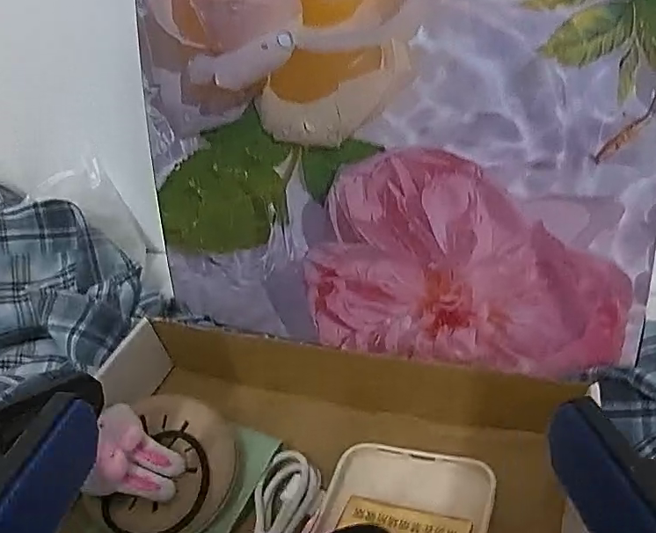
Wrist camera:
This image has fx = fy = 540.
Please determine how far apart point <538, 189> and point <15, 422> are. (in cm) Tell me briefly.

Around 22.0 centimetres, point to point.

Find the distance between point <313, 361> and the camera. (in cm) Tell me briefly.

Somewhere near 25.9 centimetres.

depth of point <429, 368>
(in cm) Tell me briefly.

Close to 23.4 centimetres.

